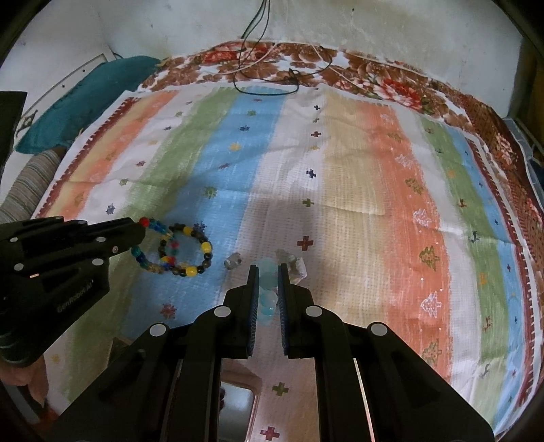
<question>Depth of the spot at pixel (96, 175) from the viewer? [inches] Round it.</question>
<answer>13 in</answer>
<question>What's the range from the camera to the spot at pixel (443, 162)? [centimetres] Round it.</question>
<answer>34 cm</answer>
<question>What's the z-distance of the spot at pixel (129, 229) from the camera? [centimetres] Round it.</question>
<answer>13 cm</answer>
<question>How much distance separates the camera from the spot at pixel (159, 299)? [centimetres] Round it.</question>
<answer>21 cm</answer>
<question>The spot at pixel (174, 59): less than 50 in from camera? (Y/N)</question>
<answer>Y</answer>
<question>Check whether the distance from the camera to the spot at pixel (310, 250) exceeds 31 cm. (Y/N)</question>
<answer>N</answer>
